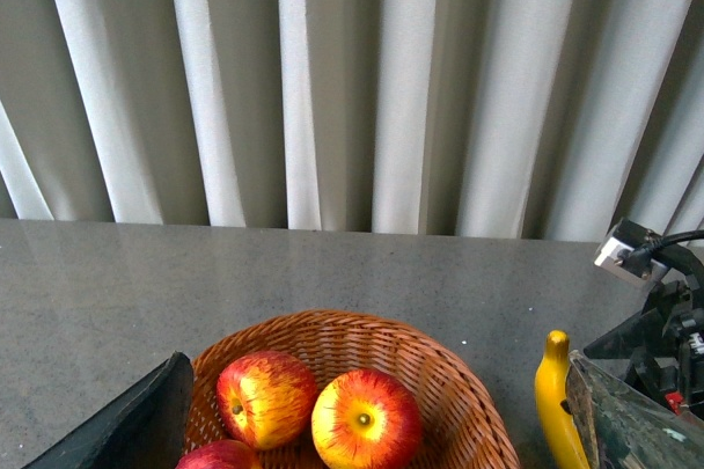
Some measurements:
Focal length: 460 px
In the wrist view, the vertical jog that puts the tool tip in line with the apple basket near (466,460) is 19.1 cm down.
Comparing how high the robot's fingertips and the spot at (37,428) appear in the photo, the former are higher.
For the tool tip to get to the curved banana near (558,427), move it 16.0 cm to the right, 20.1 cm down and 16.1 cm forward.
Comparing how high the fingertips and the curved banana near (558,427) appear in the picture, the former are higher.
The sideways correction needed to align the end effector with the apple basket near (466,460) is 8.0 cm to the right.
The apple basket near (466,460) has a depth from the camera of 30.6 cm.
